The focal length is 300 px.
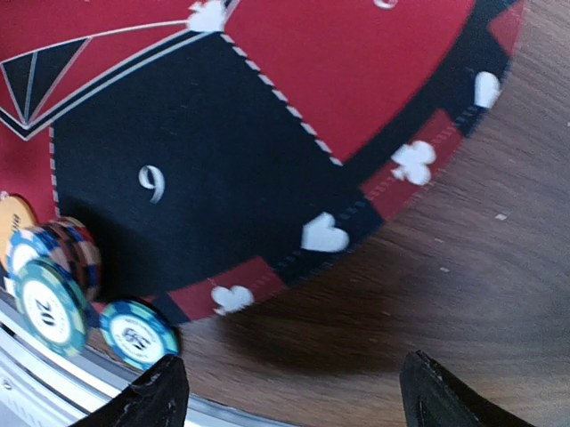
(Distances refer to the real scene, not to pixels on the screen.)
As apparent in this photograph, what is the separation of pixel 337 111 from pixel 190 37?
0.063 meters

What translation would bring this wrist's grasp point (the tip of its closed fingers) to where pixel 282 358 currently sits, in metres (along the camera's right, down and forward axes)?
(-0.004, 0.006, 0.023)

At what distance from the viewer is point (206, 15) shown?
9.6 cm

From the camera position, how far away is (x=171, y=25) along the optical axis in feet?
0.321

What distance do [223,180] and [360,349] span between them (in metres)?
0.085

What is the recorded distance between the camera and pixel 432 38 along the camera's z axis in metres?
0.090

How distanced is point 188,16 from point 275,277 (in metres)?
0.106

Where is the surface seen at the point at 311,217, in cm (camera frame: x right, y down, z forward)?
(0.7, 0.2, 10.4)

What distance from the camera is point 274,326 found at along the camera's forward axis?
11.3 cm

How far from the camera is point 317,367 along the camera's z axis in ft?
0.376

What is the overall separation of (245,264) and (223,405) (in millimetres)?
78

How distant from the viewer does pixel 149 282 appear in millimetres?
113

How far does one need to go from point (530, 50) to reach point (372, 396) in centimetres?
16.6

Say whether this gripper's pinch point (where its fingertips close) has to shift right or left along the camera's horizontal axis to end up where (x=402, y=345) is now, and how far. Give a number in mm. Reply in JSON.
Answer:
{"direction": "right", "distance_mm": 45}

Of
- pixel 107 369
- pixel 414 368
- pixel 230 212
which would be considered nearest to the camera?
pixel 414 368

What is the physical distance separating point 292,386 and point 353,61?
13.2 centimetres

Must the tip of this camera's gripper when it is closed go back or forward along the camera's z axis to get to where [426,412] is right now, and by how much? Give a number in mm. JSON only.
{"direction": "back", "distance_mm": 18}

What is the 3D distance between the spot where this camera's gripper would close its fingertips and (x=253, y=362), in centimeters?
3.2

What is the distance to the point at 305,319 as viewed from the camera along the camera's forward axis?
112 mm

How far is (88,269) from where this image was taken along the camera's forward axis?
0.103 metres

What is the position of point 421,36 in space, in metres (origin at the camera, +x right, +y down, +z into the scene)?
(0.048, -0.063, 0.090)

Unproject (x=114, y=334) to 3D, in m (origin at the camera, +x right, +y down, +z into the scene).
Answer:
(-0.081, 0.058, 0.116)

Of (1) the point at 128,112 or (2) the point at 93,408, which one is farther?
(2) the point at 93,408

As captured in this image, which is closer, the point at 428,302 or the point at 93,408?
the point at 428,302

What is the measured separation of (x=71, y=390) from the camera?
0.135m

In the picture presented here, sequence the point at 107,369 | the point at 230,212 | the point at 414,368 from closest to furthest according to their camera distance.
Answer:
1. the point at 414,368
2. the point at 230,212
3. the point at 107,369

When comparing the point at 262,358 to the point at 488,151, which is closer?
the point at 488,151
